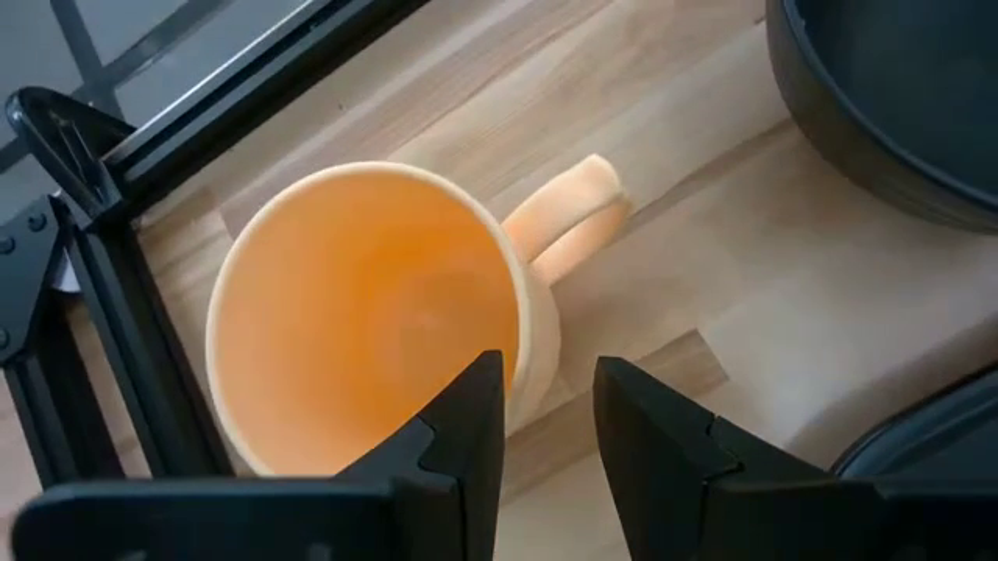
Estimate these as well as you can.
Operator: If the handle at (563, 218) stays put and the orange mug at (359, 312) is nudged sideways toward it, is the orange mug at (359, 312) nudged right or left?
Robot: right
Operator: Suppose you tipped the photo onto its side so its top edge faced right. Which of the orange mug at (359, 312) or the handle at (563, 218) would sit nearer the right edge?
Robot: the handle
